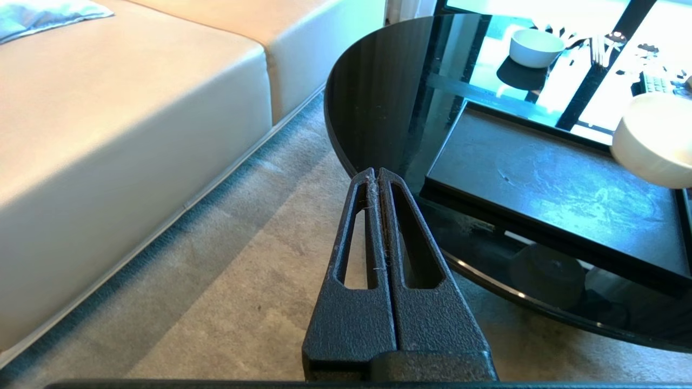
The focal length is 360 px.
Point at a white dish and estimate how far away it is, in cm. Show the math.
Position in the image: (537, 46)
Endpoints: (510, 44), (560, 53)
Apparent span = sqrt((560 - 510)^2 + (53 - 44)^2) = 51 px
Real span: about 10.7 cm
Depth = focal length * real span / apparent span = 360 * 10.7 / 51 = 75.5 cm
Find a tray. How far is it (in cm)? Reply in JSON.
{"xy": [530, 177], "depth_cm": 54.6}
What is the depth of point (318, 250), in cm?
97.1
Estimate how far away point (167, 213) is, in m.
0.82
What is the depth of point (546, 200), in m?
0.52
